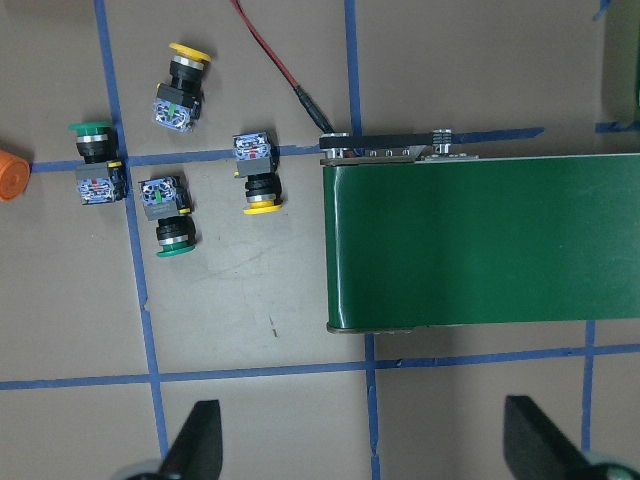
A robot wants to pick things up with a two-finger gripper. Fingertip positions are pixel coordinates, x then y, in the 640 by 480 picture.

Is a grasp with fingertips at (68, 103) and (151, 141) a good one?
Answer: No

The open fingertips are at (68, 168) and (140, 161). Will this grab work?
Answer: Yes

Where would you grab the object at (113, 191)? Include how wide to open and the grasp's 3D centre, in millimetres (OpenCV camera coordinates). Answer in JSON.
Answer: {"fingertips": [[73, 164], [134, 161]], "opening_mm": 61, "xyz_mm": [-221, -80, 468]}

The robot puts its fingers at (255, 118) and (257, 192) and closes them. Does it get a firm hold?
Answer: No

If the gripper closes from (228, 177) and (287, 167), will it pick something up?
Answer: Yes

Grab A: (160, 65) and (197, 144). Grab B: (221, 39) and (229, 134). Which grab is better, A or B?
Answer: A

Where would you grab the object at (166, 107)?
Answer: [[179, 43], [191, 137]]

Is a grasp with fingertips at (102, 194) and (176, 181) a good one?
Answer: No

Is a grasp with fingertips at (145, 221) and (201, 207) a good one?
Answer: Yes

